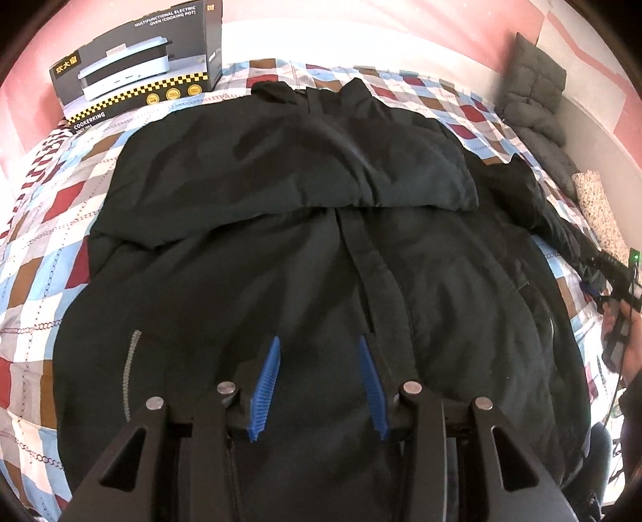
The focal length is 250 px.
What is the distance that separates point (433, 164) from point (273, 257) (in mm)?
190

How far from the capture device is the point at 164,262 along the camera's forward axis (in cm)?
15.6

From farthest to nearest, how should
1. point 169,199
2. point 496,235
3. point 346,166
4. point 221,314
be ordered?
1. point 496,235
2. point 346,166
3. point 169,199
4. point 221,314

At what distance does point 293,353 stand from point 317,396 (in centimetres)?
2.7

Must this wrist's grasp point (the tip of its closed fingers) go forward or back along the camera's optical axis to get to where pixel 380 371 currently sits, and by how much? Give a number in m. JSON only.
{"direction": "back", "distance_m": 0.045}

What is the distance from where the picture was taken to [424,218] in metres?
0.21

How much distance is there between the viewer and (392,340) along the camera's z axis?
0.14 meters

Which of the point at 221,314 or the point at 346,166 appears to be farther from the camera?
the point at 346,166

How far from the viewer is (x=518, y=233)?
22.7 cm

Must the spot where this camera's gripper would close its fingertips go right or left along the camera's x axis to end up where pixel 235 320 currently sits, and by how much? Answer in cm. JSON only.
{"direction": "left", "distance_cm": 4.8}

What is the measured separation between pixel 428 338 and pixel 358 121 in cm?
24.4

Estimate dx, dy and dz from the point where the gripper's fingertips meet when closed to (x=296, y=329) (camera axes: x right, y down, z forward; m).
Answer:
(-0.012, -0.005, 0.007)

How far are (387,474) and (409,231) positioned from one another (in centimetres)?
18.2

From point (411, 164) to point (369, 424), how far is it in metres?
0.22

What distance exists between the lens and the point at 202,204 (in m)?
0.17

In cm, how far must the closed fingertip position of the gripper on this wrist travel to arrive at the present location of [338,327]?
1.7

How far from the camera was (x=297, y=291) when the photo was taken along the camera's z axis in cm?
15.2

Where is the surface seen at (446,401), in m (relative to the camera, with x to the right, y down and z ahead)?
(0.047, 0.046, 0.072)

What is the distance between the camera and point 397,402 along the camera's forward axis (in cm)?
7.1

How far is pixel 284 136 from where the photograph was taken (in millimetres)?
213

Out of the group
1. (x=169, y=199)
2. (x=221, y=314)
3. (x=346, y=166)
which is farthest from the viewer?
(x=346, y=166)

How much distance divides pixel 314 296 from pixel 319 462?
99 millimetres

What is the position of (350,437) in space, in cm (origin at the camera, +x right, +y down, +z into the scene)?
(1.7, 8.6, 11.1)

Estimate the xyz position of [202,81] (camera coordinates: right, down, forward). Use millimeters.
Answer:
(-247, -416, 361)

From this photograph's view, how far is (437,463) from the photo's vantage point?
4.3 centimetres

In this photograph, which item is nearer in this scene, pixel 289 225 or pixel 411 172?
pixel 289 225
